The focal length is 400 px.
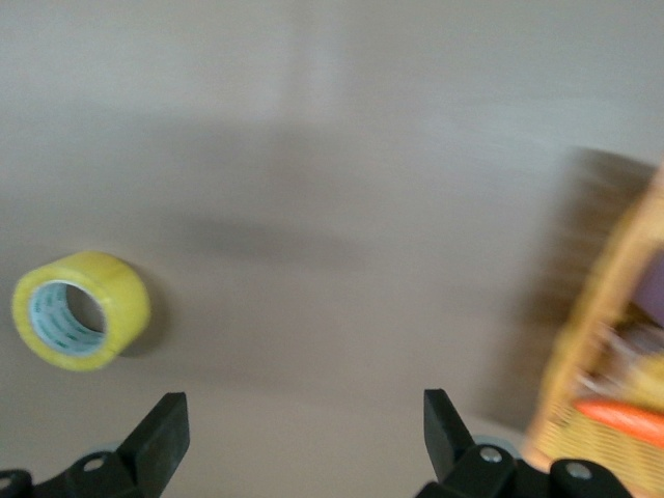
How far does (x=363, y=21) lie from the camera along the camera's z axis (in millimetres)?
330

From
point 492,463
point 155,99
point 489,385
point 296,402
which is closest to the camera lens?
point 492,463

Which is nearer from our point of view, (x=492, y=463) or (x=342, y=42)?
(x=492, y=463)

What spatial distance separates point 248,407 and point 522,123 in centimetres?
39.0

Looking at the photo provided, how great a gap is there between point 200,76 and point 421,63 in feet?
0.627

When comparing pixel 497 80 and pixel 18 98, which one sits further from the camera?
pixel 18 98

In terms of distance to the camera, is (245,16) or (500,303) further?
(500,303)

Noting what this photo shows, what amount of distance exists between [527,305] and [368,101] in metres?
0.239

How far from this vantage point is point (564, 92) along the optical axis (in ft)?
1.079

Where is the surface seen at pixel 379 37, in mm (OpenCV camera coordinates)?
(37, -177, 332)

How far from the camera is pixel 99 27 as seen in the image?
1.137ft

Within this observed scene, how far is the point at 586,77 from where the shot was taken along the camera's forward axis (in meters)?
0.324

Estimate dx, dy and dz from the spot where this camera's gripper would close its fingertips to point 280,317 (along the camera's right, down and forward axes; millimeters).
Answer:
(-44, 8, 243)

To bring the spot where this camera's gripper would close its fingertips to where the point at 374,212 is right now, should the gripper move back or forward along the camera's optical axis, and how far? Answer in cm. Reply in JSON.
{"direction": "forward", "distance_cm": 20.7}

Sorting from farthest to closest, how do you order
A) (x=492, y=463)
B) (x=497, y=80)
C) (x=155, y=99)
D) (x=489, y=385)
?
(x=489, y=385)
(x=155, y=99)
(x=497, y=80)
(x=492, y=463)

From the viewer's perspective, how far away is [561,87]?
328 millimetres

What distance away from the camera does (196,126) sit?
0.362 metres

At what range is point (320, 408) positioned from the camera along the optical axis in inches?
16.95

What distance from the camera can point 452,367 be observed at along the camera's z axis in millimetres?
402

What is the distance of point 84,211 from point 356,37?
304mm

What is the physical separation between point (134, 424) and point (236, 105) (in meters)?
0.371

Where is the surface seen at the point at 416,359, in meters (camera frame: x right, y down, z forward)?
(0.083, 0.110, 0.404)

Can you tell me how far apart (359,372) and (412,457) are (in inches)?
4.60

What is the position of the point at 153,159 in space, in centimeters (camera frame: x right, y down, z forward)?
(-16.9, -8.5, 37.2)

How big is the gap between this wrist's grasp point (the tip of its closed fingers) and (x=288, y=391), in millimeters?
282

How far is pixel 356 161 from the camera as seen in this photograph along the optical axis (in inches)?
14.16

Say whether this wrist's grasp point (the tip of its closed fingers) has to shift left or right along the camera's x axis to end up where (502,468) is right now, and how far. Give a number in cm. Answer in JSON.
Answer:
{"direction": "right", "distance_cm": 5.2}
